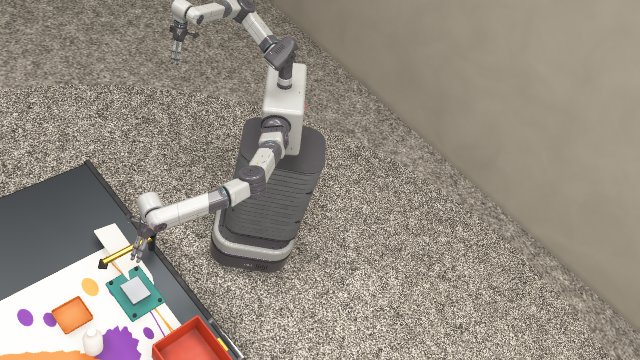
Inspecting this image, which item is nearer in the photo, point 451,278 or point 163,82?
point 451,278

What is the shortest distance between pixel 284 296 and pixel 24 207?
1.49 metres

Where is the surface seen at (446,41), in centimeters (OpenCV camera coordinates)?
(91.4, -100.0, 381.9)

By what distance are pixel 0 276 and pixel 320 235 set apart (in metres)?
1.90

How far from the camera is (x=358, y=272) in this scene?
3.37 meters

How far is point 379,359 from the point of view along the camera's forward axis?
3036 mm

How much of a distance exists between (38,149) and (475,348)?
297.8 cm

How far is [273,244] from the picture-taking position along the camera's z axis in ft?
9.92

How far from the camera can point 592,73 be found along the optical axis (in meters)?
3.19

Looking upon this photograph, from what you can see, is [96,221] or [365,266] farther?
[365,266]

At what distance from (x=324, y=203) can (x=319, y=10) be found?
1886mm

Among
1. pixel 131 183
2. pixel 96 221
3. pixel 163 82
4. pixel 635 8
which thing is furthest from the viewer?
pixel 163 82

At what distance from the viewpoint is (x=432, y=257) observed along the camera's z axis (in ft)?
11.83

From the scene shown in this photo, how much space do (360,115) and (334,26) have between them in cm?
84.4

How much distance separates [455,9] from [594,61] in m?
0.99

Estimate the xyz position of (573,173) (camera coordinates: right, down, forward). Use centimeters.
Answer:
(169.9, -4.4, 354.3)

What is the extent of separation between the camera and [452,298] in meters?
3.44

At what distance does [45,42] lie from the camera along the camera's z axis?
388.9 cm

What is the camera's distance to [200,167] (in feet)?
11.66

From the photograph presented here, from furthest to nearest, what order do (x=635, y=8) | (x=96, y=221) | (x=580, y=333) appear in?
(x=580, y=333) → (x=635, y=8) → (x=96, y=221)

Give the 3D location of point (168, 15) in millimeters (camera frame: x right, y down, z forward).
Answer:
(-1280, -1390, 4469)

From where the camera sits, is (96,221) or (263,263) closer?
(96,221)

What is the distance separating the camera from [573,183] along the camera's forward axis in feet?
11.72
